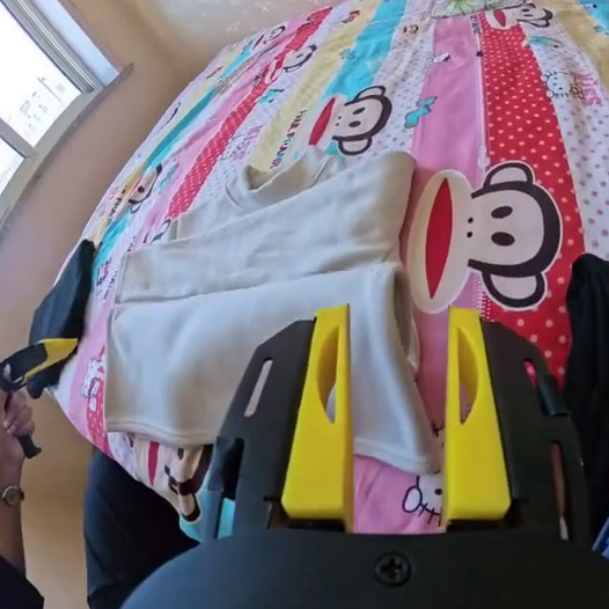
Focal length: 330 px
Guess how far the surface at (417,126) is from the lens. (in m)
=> ~0.524 m
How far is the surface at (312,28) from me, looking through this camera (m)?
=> ~1.151 m
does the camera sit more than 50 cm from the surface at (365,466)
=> nope
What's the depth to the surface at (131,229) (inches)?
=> ~37.2 in
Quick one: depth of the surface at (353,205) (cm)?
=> ~45.0 cm
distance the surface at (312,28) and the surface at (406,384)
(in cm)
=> ~154.5 cm
